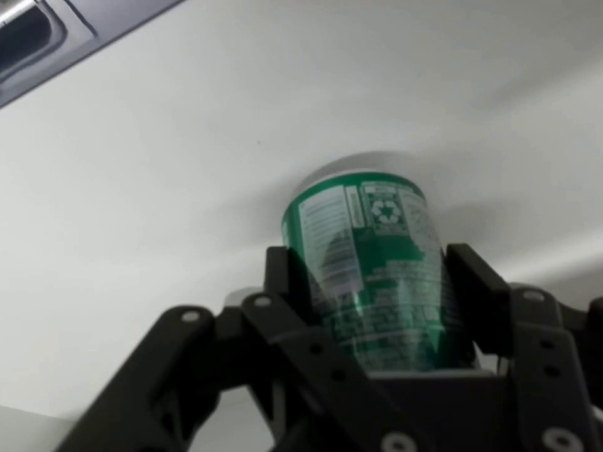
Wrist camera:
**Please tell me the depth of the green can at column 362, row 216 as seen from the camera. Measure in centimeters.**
Roughly 14.7 centimeters.

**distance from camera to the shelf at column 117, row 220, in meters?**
Roughly 0.186 meters.

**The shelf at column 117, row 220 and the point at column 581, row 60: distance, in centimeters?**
Roughly 17.7 centimeters.

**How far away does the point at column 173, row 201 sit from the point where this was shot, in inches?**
Roughly 7.1 inches.

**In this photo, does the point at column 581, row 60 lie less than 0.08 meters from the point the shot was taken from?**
No.

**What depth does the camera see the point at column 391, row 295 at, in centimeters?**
Roughly 13.2 centimeters.

